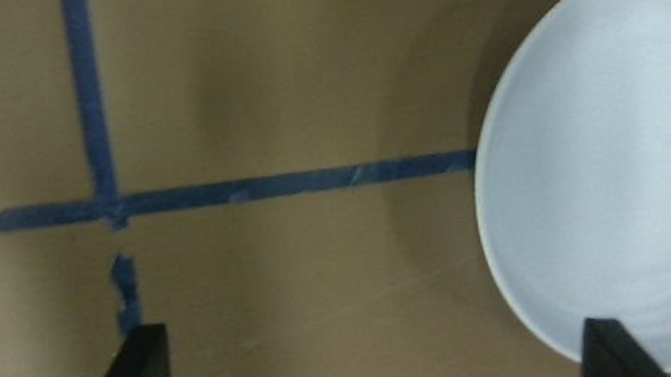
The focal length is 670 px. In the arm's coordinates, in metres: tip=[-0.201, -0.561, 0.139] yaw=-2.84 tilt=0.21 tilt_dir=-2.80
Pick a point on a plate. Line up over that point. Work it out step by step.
Plate: pixel (628, 179)
Going straight down, the gripper lands at: (282, 197)
Gap right in the image ≈ 0.170 m
Gap up in the image ≈ -0.005 m, after correcting for the viewing angle (in raw pixels, the point is above the landing spot)
Image right, in the arm's axes = (cos(yaw), sin(yaw)) = (cos(-2.84), sin(-2.84)) = (-0.955, -0.297)
Image up, in the arm's axes = (-sin(yaw), cos(yaw)) = (0.297, -0.955)
Move = gap right · image right + gap up · image up = 0.170 · (-0.955, -0.297) + (-0.005) · (0.297, -0.955) = (-0.164, -0.046) m
New position = tip + move = (-0.201, -0.561) + (-0.164, -0.046) = (-0.365, -0.607) m
Length of the move = √((-0.164)² + (-0.046)²) = 0.170 m
Lined up before the move (within 0.02 m)? 0.170 ≥ 0.02, so no
